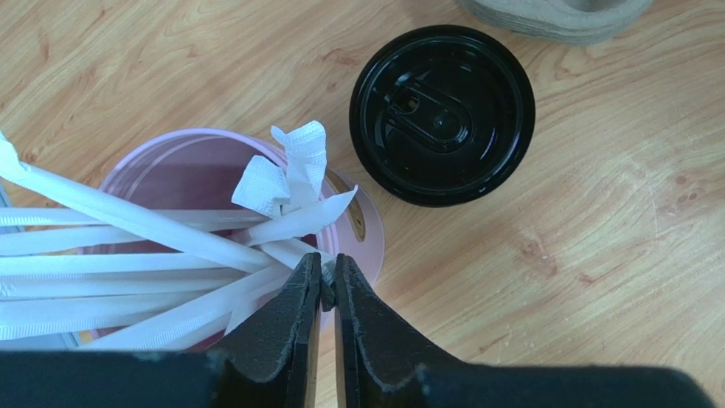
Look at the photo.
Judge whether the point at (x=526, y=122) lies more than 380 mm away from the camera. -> Nope.
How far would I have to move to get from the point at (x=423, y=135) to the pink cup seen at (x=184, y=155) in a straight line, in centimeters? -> Just about 12.3 cm.
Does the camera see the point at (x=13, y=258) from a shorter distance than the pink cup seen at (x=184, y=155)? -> Yep.
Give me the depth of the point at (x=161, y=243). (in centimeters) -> The camera is 19.2 cm from the point at (x=161, y=243).
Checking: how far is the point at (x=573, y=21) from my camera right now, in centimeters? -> It's 24.3 cm away.
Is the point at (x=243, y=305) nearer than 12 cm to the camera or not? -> Nope.
